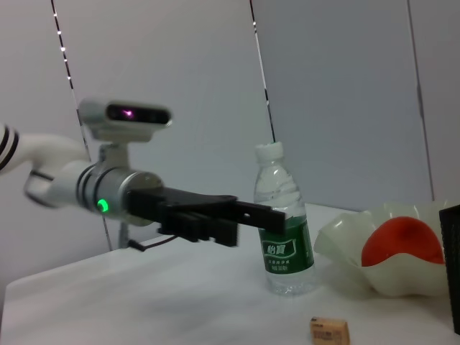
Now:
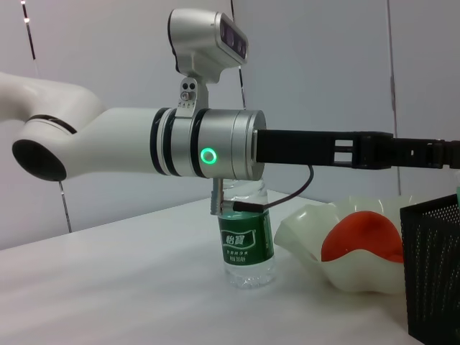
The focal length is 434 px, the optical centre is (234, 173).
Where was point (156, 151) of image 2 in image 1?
moved
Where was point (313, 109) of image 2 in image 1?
[340, 120]
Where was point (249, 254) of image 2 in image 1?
[290, 263]
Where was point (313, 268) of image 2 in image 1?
[355, 274]
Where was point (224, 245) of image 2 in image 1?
[266, 255]
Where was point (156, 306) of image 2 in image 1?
[204, 316]
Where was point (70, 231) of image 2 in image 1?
[110, 249]
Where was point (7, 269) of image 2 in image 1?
[58, 288]
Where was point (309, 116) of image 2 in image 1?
[337, 127]
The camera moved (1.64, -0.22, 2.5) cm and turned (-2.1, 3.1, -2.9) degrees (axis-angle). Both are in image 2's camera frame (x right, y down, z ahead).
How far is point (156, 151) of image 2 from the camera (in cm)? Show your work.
In image 1: it moved, so can't triangulate
Estimated depth ~ 37.4 cm
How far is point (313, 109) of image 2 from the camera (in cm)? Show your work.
In image 1: (340, 120)
Lens distortion: small
Without the rotation = (340, 120) rotated by (2.1, -3.1, 2.9) degrees = (319, 109)
Shift in x = 319 - 313 = 6 px, too small to triangulate
Estimated depth ~ 77.6 cm
